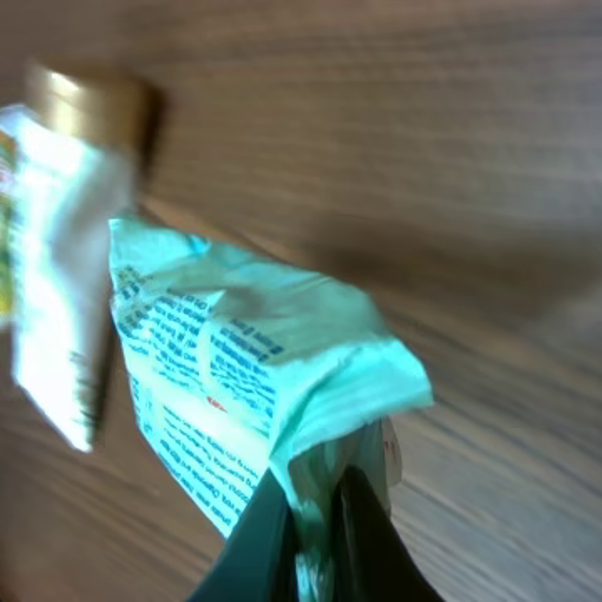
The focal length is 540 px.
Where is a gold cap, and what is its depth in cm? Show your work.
Location: (82, 94)
Edge pixels: (27, 91), (142, 112)
Apparent size = √((142 − 27)² + (112 − 91)²) = 117 px
Actual size ≈ 5.0 cm
Distance from the camera = focal length × actual size / apparent size = 540 × 5.0 / 117 = 23.1 cm
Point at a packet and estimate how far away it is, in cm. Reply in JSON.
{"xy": [273, 370], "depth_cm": 9.7}
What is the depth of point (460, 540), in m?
0.202
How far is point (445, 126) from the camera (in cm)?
18.8
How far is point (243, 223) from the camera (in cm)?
24.4
